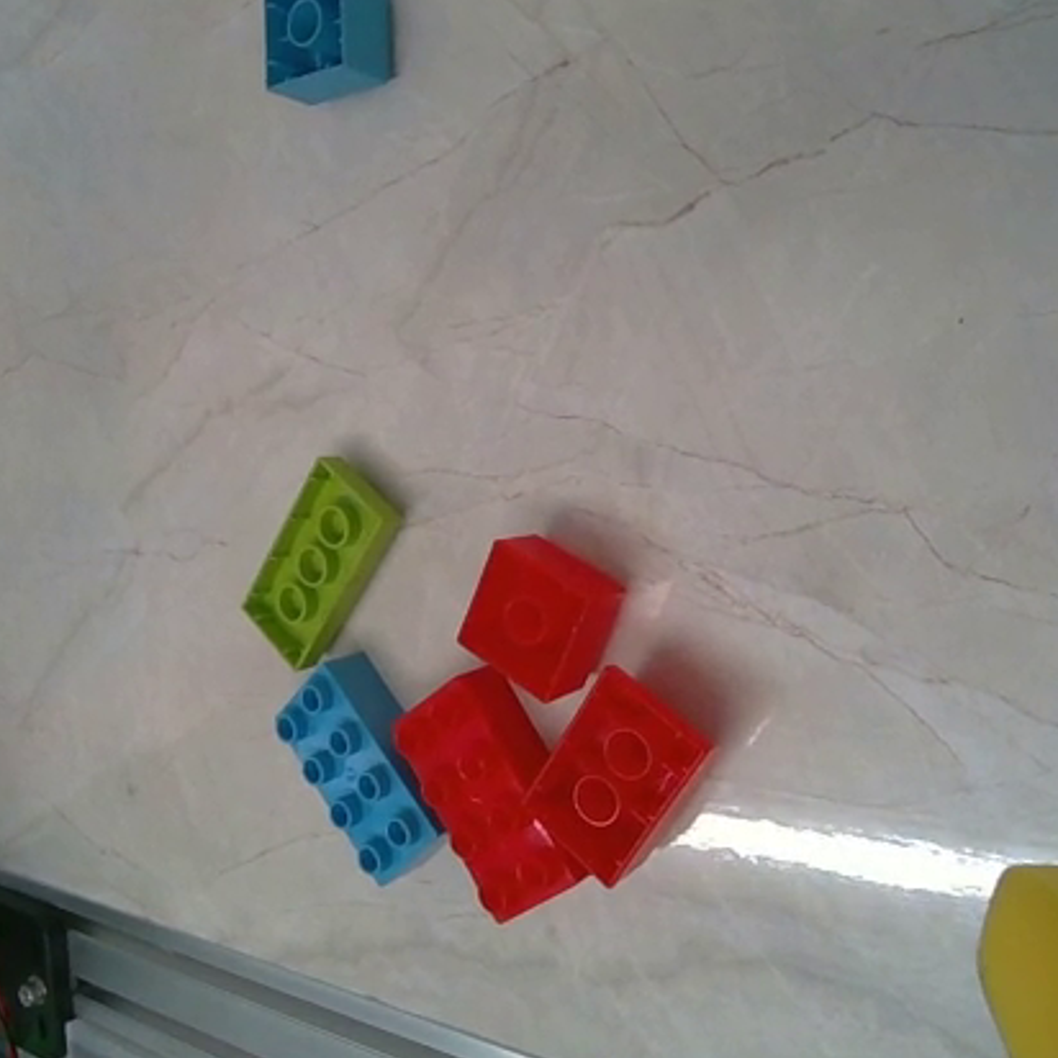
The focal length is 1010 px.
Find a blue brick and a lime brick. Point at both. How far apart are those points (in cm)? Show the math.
Blue brick: pixel (353, 763), depth ≈ 30.6 cm
Lime brick: pixel (319, 558), depth ≈ 32.2 cm
Difference across the image ≈ 6.3 cm
Depth difference = 32.2 - 30.6 = 1.6 cm
Straight-line distance = √(difference across the image² + depth difference²) = √(6.3² + 1.6²) = 6.5 cm
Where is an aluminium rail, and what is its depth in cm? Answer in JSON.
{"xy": [319, 1025], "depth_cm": 35.5}
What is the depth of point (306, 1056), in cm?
36.0
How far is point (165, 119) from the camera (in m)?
0.357
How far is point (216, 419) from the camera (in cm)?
35.6
